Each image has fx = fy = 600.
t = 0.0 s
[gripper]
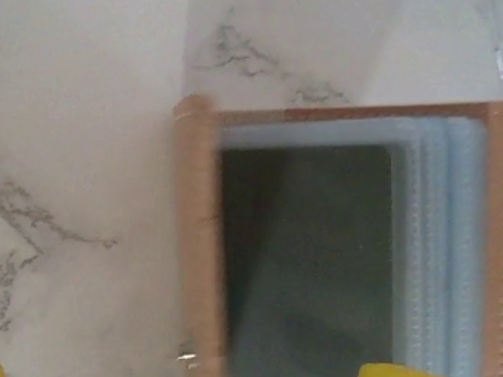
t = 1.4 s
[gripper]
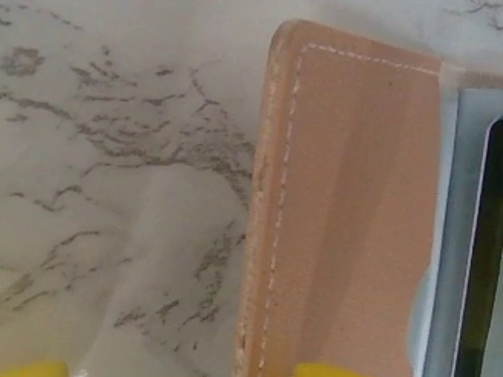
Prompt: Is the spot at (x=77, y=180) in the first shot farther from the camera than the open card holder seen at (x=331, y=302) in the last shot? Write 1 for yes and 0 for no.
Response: 1

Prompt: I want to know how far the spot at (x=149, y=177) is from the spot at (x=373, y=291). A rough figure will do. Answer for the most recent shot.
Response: 45 millimetres

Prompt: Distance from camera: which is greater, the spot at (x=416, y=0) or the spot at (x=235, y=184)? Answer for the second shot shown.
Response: the spot at (x=416, y=0)

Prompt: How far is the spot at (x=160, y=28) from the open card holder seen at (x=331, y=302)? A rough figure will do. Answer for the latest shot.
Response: 52 millimetres

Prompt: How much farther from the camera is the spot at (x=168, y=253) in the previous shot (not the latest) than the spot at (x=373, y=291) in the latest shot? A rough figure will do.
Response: 56 millimetres

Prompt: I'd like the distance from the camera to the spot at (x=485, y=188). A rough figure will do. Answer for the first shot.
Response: 139 millimetres

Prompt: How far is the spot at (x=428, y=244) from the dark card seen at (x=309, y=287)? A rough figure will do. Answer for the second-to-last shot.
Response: 32 millimetres

